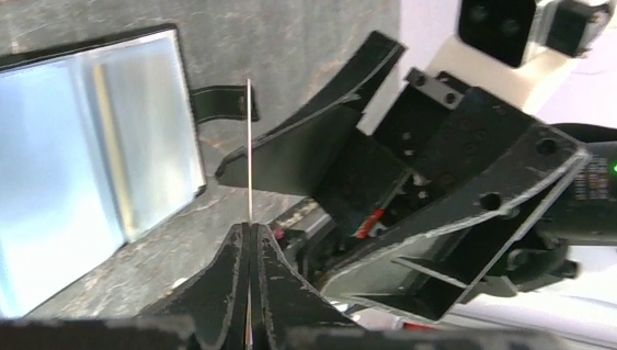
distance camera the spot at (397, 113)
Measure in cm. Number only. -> 26.7
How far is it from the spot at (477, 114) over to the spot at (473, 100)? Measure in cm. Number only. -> 0.8
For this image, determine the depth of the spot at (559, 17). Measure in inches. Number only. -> 8.9
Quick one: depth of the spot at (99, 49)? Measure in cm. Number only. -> 20.9
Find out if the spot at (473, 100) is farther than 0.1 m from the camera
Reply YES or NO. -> YES
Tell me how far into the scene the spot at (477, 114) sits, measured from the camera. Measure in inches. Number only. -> 9.4
